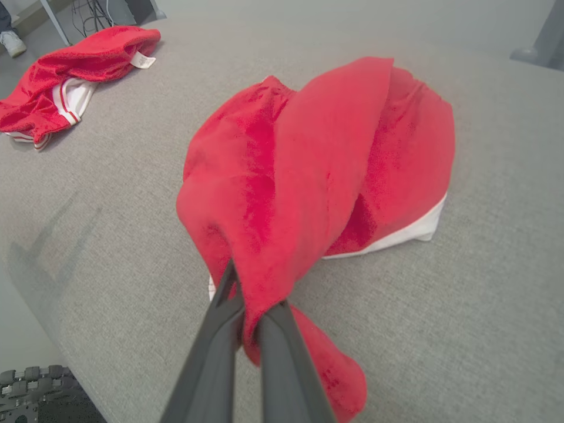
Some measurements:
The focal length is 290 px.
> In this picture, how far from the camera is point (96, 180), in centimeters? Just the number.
29.6
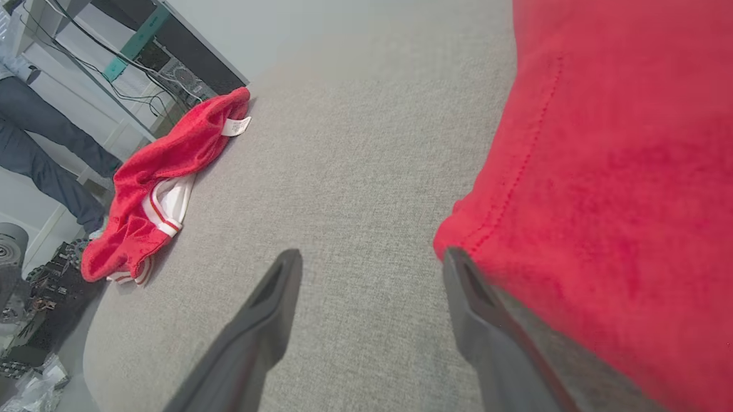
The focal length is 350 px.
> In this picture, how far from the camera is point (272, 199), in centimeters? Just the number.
26.1
